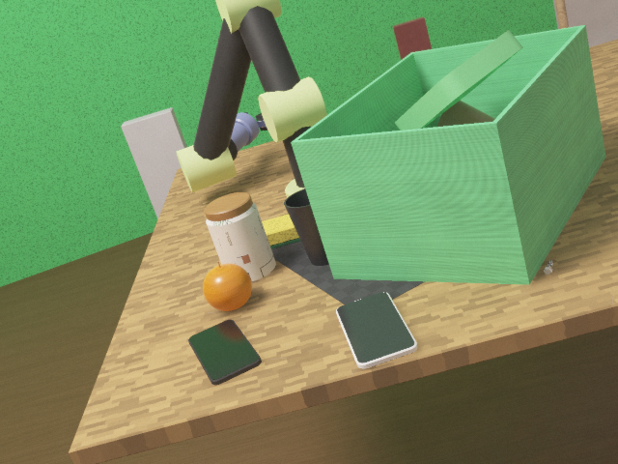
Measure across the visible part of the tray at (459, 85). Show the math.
Real span ≈ 3.7 cm
Endpoints: (449, 73), (466, 94)
Span in the image = √((466 − 449)² + (94 − 73)²) = 27 px
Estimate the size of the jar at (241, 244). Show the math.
Real span ≈ 14.3 cm
Endpoints: (224, 195), (254, 281)
Span in the image = √((254 − 224)² + (281 − 195)²) = 91 px
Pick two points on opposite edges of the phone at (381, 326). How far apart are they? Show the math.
Real span ≈ 7.4 cm
Endpoints: (348, 340), (402, 319)
Span in the image = √((402 − 348)² + (340 − 319)²) = 58 px
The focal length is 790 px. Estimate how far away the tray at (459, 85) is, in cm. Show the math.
Depth = focal length × real span / span in the image = 790 × 3.7 / 27 = 108.3 cm
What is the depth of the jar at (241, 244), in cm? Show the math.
Depth = focal length × real span / span in the image = 790 × 14.3 / 91 = 124.1 cm
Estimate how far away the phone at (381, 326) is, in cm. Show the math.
Depth = focal length × real span / span in the image = 790 × 7.4 / 58 = 100.8 cm
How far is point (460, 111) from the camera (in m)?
1.278
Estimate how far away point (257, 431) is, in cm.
221.0
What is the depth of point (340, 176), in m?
1.082
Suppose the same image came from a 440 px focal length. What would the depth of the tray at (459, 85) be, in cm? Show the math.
Depth = focal length × real span / span in the image = 440 × 3.7 / 27 = 60.3 cm
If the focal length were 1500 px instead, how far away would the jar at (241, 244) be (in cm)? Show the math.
Depth = focal length × real span / span in the image = 1500 × 14.3 / 91 = 235.7 cm
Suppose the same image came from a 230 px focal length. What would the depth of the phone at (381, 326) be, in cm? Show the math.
Depth = focal length × real span / span in the image = 230 × 7.4 / 58 = 29.3 cm
